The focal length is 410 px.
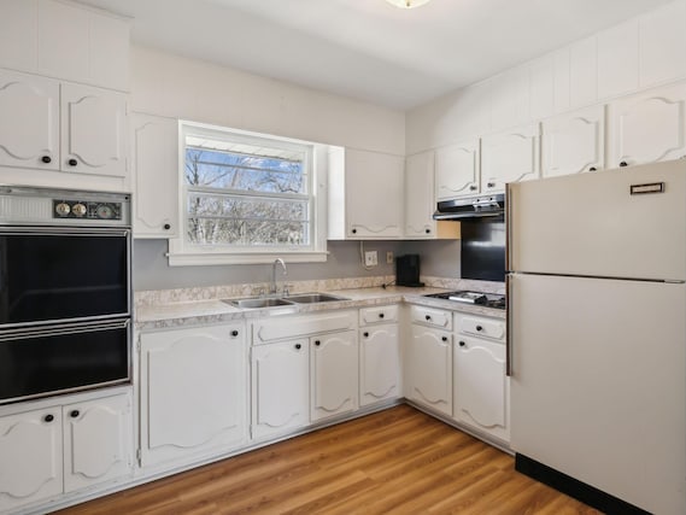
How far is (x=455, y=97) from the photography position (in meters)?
3.14

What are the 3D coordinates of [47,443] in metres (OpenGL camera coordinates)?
(-1.36, -0.86, -1.90)

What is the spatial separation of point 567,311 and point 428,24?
167cm

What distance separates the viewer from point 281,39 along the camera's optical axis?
236 cm

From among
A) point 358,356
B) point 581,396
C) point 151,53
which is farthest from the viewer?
point 358,356

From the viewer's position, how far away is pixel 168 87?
253 centimetres

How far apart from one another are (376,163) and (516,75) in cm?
121

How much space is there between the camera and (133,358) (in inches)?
82.3

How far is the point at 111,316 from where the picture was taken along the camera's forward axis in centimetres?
201

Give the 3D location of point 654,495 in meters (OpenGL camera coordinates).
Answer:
(1.34, -1.02, -1.73)

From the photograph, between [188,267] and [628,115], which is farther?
[188,267]

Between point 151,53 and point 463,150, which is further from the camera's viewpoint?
point 463,150

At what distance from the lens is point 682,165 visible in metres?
1.62

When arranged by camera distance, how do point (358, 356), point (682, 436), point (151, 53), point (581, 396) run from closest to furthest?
point (682, 436) < point (581, 396) < point (151, 53) < point (358, 356)

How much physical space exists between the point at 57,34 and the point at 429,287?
3.01 meters

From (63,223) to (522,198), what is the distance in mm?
2286

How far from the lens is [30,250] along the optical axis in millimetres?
1816

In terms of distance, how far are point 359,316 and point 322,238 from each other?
0.80 meters

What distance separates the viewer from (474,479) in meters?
2.20

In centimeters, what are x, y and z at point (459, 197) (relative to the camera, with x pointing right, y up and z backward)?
(88, 46, -307)

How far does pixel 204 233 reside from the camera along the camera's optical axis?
2901mm

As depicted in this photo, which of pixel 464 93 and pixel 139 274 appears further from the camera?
pixel 464 93

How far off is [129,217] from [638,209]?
2364 mm
